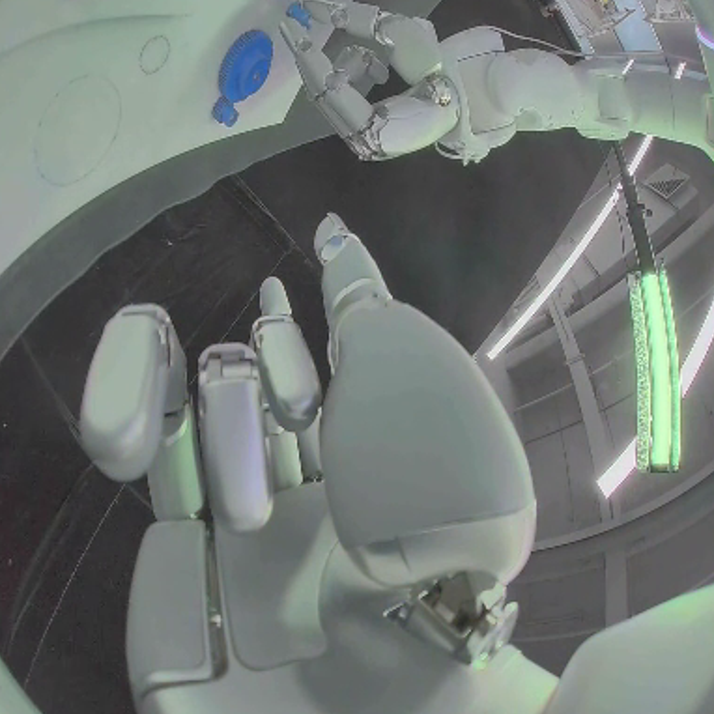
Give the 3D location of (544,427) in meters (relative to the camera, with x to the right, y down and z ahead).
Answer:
(1.895, 0.600, 2.149)

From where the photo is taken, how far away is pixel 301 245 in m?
0.92

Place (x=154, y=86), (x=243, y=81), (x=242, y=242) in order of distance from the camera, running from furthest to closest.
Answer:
(x=242, y=242) > (x=243, y=81) > (x=154, y=86)

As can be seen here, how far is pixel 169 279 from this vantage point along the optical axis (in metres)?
0.61

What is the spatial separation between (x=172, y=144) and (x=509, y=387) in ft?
10.38

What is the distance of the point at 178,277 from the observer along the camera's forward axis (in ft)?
2.06

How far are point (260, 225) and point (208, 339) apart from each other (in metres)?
0.40

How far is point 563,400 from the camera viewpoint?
2.07m

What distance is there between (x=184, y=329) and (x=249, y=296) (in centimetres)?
23.1

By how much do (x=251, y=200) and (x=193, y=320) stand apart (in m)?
0.43

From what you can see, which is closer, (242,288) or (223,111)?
(223,111)

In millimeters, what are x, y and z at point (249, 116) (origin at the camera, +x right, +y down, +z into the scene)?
(-130, -233, 235)

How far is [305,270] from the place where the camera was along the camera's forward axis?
3.051 ft

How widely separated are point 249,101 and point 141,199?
0.15 meters

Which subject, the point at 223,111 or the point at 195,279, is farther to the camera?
the point at 195,279

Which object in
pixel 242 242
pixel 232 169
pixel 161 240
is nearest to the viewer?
pixel 232 169

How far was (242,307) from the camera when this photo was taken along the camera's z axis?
743 millimetres

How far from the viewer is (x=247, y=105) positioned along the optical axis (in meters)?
0.21

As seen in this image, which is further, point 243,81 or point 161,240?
point 161,240

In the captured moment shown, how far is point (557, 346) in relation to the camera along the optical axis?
2282 millimetres

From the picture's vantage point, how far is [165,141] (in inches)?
5.84

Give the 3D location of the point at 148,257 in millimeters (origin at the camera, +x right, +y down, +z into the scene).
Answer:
(-617, -226, 569)

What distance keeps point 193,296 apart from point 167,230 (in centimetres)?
20.1
